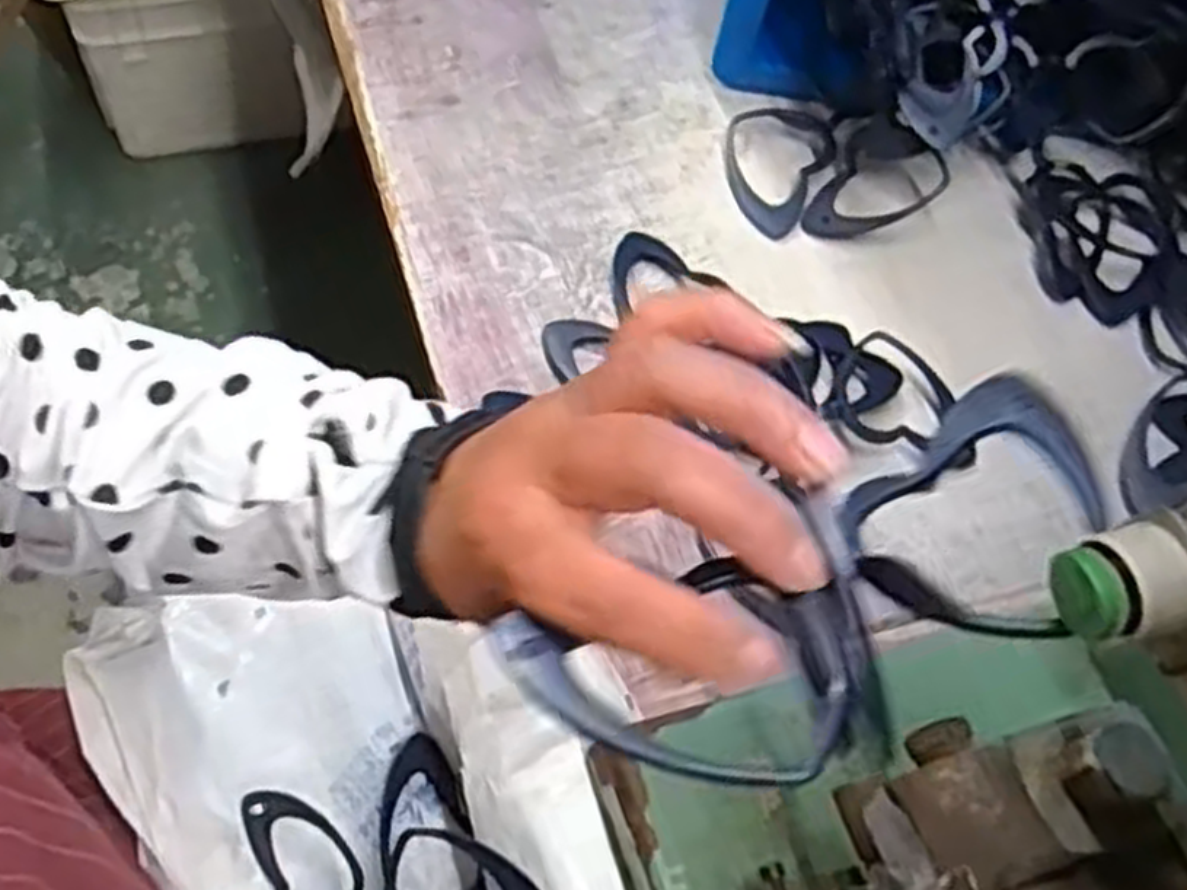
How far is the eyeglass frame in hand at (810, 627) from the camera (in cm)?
25.7
